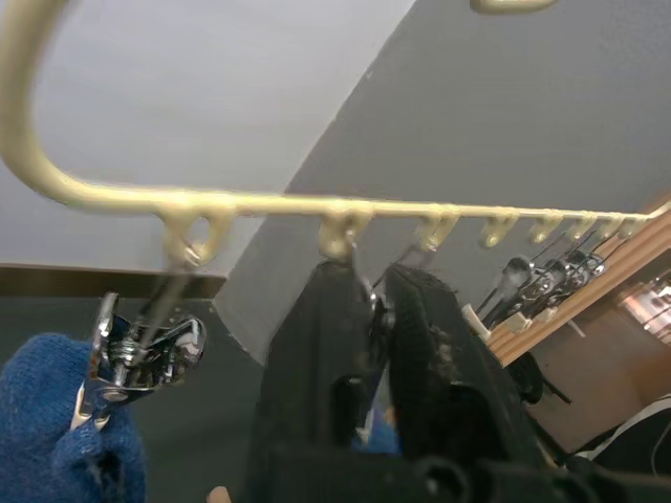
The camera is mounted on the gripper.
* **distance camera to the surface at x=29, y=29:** 8 centimeters
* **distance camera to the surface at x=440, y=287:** 9 centimeters
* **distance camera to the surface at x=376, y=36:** 94 centimeters
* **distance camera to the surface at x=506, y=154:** 79 centimeters
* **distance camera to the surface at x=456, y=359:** 7 centimeters
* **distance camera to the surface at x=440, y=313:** 8 centimeters
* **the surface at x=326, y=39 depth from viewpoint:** 87 centimeters
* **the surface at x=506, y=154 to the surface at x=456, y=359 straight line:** 81 centimeters
